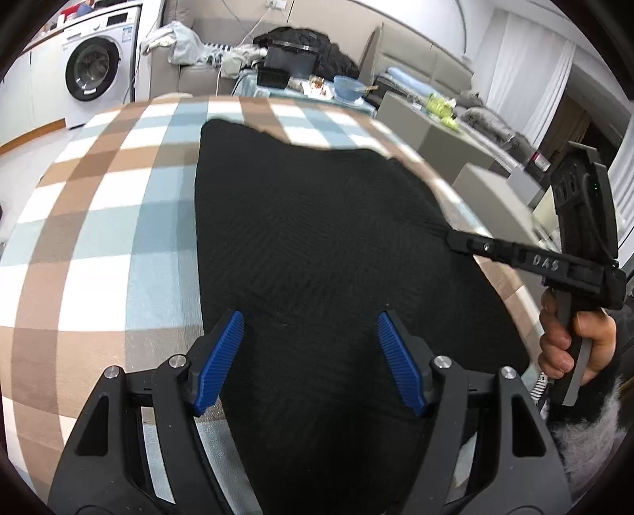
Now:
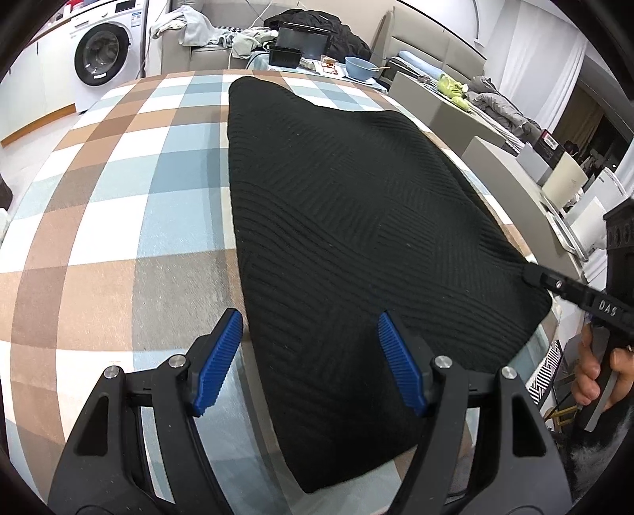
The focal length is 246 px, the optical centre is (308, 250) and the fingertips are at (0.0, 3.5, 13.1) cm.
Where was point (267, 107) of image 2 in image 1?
[237, 153]
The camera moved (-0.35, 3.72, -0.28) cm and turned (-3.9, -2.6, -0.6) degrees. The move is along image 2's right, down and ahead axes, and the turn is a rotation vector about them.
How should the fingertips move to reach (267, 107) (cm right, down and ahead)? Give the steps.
In image 1: (237, 153)
Lens distortion: too large to triangulate
Depth ≈ 22.7 cm
Right of the camera ≈ -4.4 cm
Down from the camera ≈ -15.1 cm
From the fingertips = (right, down, depth) - fingertips = (-4.4, -15.1, 22.7) - (0.0, 3.5, 13.1) = (-4.4, -18.6, 9.6) cm
If I closed now, would that point be between the fingertips? no
